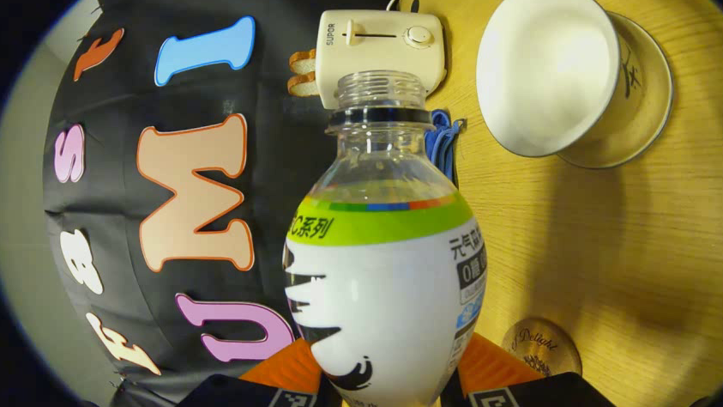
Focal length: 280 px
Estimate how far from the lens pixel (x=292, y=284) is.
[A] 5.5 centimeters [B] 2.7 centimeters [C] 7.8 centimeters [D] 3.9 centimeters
[C] 7.8 centimeters
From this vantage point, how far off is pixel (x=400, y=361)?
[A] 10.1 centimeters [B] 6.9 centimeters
[B] 6.9 centimeters
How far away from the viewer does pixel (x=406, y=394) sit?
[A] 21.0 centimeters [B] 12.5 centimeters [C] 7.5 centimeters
[C] 7.5 centimeters
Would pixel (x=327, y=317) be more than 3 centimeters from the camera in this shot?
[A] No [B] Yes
[B] Yes
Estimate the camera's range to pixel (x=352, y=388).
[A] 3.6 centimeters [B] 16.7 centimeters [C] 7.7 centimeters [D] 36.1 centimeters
[C] 7.7 centimeters
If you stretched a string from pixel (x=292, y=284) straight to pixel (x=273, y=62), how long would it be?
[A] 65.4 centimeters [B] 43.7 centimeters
[A] 65.4 centimeters
